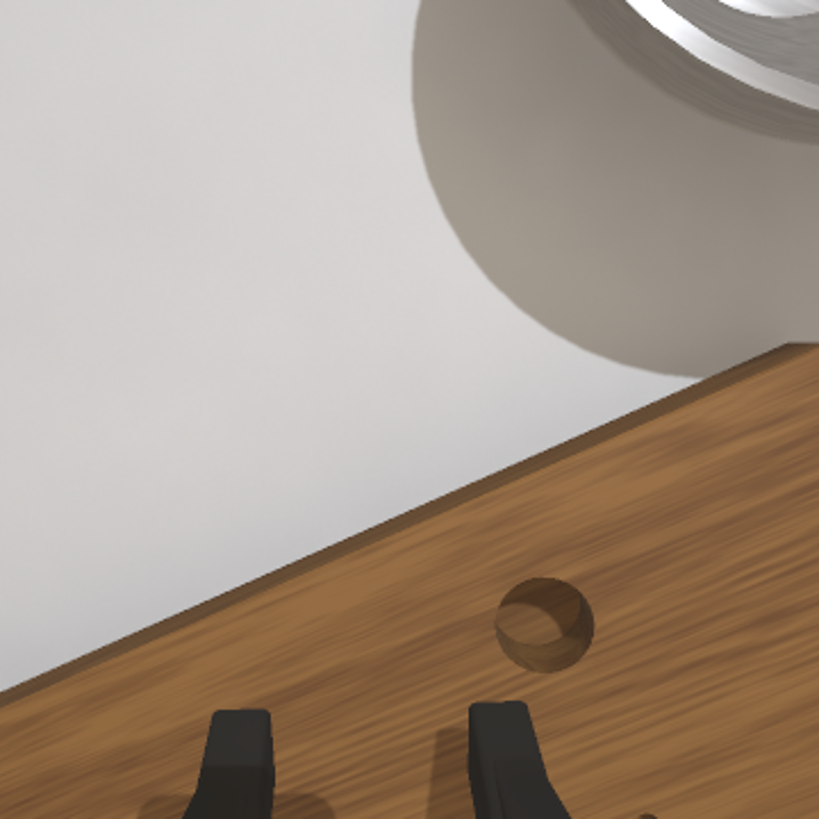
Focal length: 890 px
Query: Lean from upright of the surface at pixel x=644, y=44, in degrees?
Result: 2
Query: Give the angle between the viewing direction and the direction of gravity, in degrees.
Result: 4
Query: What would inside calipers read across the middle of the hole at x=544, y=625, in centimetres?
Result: 1.8
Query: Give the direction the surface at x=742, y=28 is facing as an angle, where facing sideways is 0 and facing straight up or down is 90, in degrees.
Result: 54
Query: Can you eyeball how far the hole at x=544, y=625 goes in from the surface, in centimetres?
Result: 1.6
